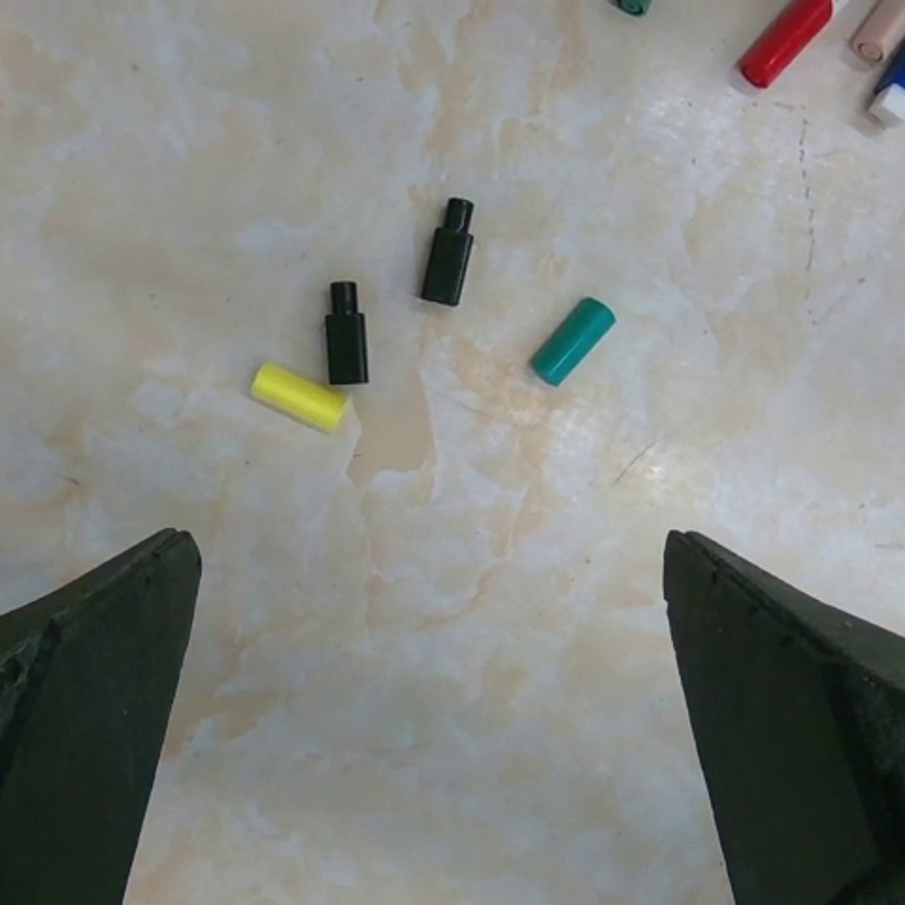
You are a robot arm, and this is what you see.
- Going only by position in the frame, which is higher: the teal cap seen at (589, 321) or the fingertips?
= The teal cap seen at (589, 321).
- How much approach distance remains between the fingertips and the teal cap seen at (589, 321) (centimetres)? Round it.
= 12
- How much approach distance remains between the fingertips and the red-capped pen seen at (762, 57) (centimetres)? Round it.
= 18
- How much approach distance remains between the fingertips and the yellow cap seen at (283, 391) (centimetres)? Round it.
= 11
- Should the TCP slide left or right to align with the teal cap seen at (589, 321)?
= right
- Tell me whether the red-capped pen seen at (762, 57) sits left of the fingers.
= No.
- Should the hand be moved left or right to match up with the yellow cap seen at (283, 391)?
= left
